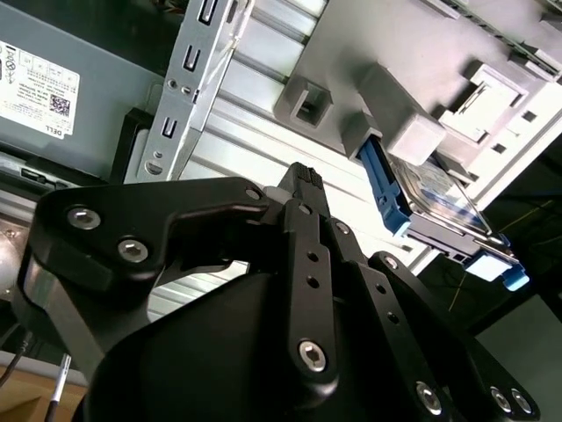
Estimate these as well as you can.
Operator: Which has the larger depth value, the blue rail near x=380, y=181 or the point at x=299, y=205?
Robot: the blue rail near x=380, y=181
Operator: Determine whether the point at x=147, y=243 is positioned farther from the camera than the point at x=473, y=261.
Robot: nope
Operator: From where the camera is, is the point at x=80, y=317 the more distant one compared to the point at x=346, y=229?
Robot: nope
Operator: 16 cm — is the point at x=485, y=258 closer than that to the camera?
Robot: nope
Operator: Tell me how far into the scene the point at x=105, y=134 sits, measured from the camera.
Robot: 19.8 cm
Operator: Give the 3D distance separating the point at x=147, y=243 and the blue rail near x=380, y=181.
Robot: 22.6 cm
